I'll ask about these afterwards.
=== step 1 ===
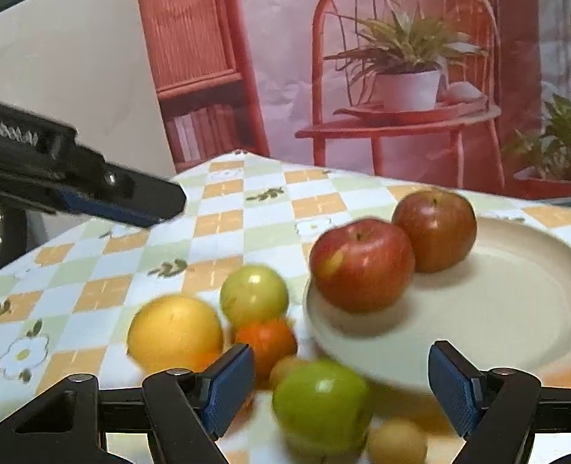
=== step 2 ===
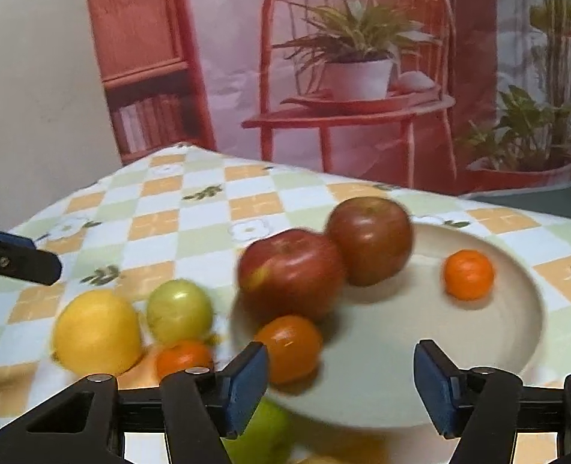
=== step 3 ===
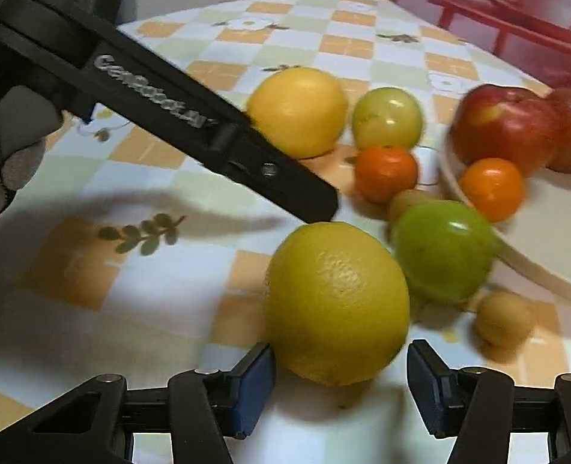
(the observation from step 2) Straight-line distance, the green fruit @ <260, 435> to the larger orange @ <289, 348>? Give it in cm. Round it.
6
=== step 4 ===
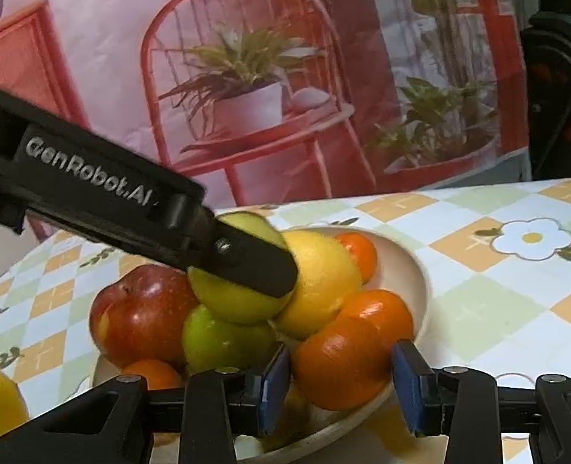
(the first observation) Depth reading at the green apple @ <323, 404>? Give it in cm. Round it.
19
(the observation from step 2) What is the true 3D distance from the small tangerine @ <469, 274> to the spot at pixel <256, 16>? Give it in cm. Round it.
71
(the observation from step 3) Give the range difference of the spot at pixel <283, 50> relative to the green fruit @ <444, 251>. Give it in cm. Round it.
24
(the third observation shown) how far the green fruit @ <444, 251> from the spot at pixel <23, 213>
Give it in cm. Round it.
24
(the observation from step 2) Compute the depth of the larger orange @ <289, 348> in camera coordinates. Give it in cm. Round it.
23
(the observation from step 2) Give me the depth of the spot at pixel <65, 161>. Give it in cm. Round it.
119
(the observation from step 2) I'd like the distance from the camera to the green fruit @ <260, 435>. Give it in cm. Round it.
18
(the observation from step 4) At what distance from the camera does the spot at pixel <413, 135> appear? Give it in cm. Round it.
100
